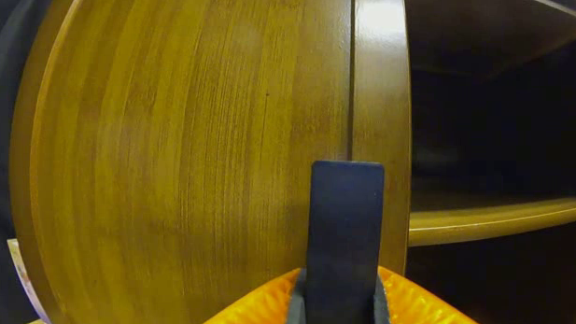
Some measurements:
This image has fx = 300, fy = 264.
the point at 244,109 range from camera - 15.6 cm
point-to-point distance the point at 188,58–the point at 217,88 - 3.0 cm
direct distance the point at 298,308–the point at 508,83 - 48.0 cm
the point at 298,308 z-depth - 10.3 cm
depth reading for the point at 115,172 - 16.0 cm
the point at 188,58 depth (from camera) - 15.8 cm
